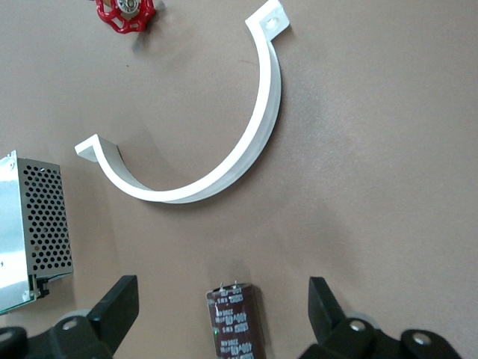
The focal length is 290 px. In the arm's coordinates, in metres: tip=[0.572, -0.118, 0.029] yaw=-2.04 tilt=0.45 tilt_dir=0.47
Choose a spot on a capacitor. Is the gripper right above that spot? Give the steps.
Capacitor: pixel (237, 336)
Spot straight below the gripper: (229, 289)
Error right in the picture ≈ 0.006 m
Error up in the picture ≈ -0.025 m
Picture right, in the arm's axes = (cos(yaw), sin(yaw)) = (cos(-2.04), sin(-2.04)) = (-0.452, -0.892)
Picture up, in the arm's axes = (-sin(yaw), cos(yaw)) = (0.892, -0.452)
Move = error right × picture right + error up × picture up = 0.006 × (-0.452, -0.892) + (-0.025) × (0.892, -0.452) = (-0.025, 0.006) m
New position = tip + move = (0.572, -0.118) + (-0.025, 0.006) = (0.547, -0.112) m
Distance to move = √((-0.025)² + 0.006²) = 0.026 m
Lined up (within 0.02 m)? 0.026 ≥ 0.02, so no
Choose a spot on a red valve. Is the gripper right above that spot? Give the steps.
Red valve: pixel (128, 15)
Spot straight below the gripper: (229, 289)
Error right in the picture ≈ -0.093 m
Error up in the picture ≈ 0.216 m
Picture right, in the arm's axes = (cos(yaw), sin(yaw)) = (cos(-2.04), sin(-2.04)) = (-0.452, -0.892)
Picture up, in the arm's axes = (-sin(yaw), cos(yaw)) = (0.892, -0.452)
Move = error right × picture right + error up × picture up = -0.093 × (-0.452, -0.892) + 0.216 × (0.892, -0.452) = (0.235, -0.015) m
New position = tip + move = (0.572, -0.118) + (0.235, -0.015) = (0.807, -0.133) m
Distance to move = √(0.235² + (-0.015)²) = 0.235 m
Lined up (within 0.02 m)? 0.235 ≥ 0.02, so no
